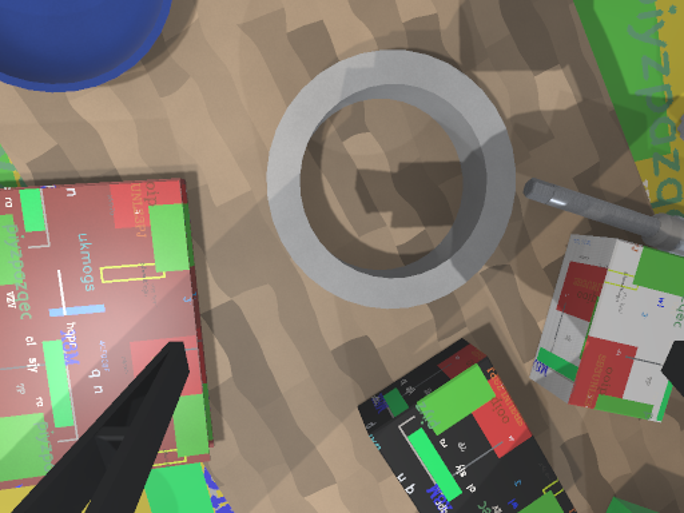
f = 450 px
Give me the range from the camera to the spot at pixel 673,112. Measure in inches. Approximately 8.6 in.
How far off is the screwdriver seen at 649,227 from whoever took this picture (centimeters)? Approximately 20.6 cm.
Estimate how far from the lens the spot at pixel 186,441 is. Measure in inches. Approximately 7.4 in.
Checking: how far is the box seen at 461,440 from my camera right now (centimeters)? Approximately 18.9 cm.
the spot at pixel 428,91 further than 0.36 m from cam No.
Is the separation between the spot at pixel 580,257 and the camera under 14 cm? No.
